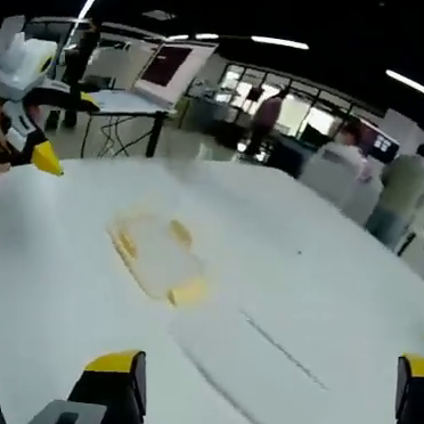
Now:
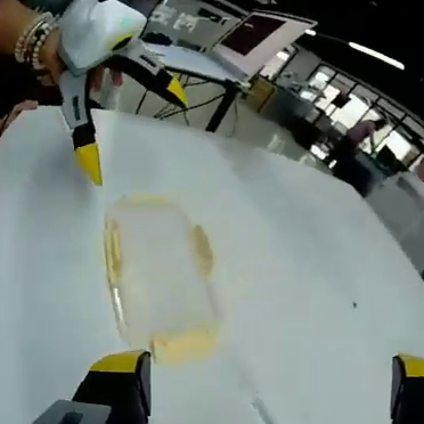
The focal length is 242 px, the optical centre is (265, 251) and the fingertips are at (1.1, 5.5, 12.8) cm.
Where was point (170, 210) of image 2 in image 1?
[149, 215]
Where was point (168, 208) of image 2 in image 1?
[146, 214]
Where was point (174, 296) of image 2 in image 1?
[175, 265]
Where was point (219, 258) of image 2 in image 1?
[195, 237]
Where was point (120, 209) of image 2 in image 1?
[114, 222]
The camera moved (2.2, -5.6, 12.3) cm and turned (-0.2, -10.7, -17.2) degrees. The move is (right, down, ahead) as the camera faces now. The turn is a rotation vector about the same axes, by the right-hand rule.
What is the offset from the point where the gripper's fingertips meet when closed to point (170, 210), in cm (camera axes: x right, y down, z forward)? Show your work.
Match in image 1: (149, 215)
Lens distortion: too large to triangulate
Estimated depth ≈ 30.3 cm
Right of the camera ≈ -12.7 cm
Down from the camera ≈ -5.5 cm
Offset = (right, down, depth) - fingertips = (-12.7, -5.5, 30.3) - (1.1, 5.5, 12.8) = (-13.8, -11.0, 17.5) cm
Between the fingers? no
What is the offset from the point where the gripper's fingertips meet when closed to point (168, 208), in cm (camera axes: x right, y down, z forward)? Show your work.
Match in image 1: (146, 214)
Lens distortion: too large to triangulate
Estimated depth ≈ 30.3 cm
Right of the camera ≈ -13.1 cm
Down from the camera ≈ -5.8 cm
Offset = (right, down, depth) - fingertips = (-13.1, -5.8, 30.3) - (1.1, 5.5, 12.8) = (-14.2, -11.3, 17.5) cm
Between the fingers? no
